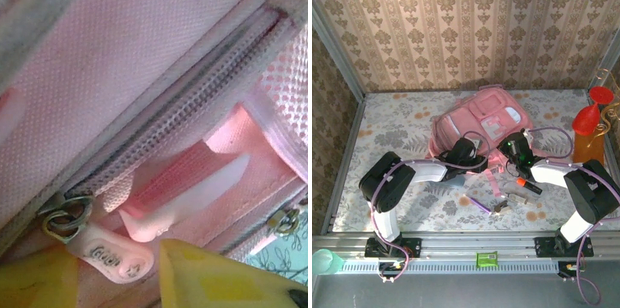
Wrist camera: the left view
Depth estimate for the student bag seen at [177, 32], please. [cm] Answer in a sentence. Answer: The distance from the camera to the student bag seen at [177, 32] is 7.9 cm.
Which side of the fingers is the student bag seen at [177, 32] on, and how far over? [cm] Answer in a sentence. Answer: Taken left-right from the claw, the student bag seen at [177, 32] is located 1.4 cm right.
up or down in the picture so the gripper points at the student bag seen at [177, 32]
Answer in a sentence. Answer: In the camera picture, the vertical way to aim at the student bag seen at [177, 32] is up.
